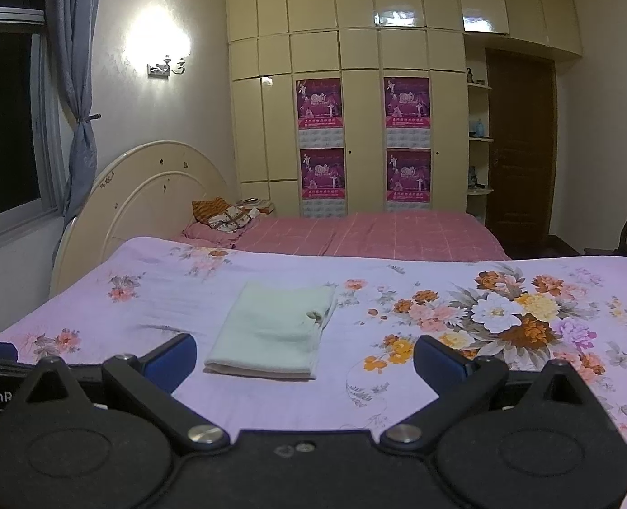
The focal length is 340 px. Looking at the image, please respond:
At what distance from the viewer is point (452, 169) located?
269.4cm

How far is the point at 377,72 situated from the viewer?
2498mm

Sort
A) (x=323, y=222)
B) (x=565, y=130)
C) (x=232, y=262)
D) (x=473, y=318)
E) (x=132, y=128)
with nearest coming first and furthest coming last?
(x=473, y=318)
(x=232, y=262)
(x=132, y=128)
(x=323, y=222)
(x=565, y=130)

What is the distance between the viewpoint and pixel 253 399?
0.467 metres

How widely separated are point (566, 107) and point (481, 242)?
2389mm

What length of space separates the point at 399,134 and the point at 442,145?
389 millimetres

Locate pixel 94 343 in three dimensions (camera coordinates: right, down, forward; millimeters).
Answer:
(-459, 185, 581)

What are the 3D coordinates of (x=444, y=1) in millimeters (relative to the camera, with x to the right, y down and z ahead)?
(1125, -2170, 2115)

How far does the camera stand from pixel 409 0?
2176 millimetres

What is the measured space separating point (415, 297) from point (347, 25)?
8.631 ft

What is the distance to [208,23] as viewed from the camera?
221.4 centimetres

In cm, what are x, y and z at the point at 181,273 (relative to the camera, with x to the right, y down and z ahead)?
(-36.1, 5.3, 87.7)

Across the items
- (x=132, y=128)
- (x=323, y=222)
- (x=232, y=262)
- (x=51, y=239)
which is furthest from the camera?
(x=323, y=222)

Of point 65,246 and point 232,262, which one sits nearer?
point 232,262

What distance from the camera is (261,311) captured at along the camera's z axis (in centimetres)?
71.2

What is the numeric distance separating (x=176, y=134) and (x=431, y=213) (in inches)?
73.39

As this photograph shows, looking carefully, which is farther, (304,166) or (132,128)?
(304,166)

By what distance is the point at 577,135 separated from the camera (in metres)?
2.417

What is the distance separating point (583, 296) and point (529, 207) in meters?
2.949

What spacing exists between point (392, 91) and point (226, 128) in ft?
4.778

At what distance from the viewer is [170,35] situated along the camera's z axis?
5.873ft

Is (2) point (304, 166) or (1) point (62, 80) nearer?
(1) point (62, 80)

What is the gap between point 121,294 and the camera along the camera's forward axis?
763 millimetres
